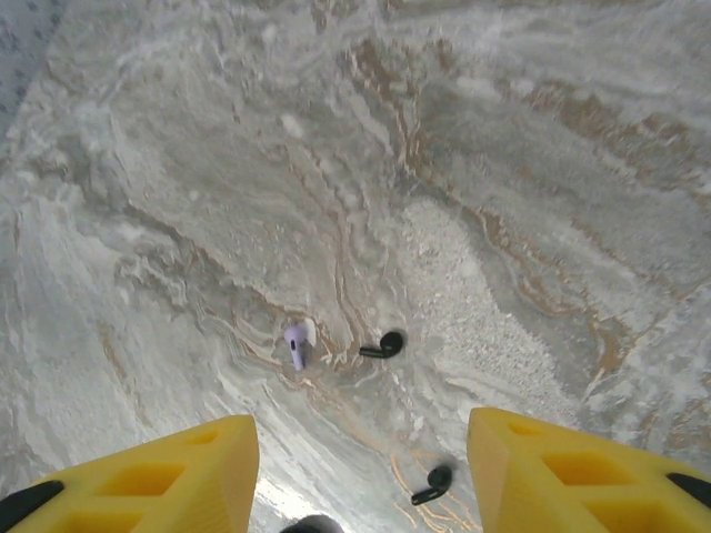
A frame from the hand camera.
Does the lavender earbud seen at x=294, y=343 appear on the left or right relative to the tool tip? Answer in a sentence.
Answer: Relative to the end effector, the lavender earbud seen at x=294, y=343 falls on the left.
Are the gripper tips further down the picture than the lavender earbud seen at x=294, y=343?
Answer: Yes.
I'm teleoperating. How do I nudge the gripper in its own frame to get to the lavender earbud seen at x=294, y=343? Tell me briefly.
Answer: It's 4.5 cm left, 11.3 cm down and 19.3 cm forward.
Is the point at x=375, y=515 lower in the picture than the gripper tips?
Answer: Yes.
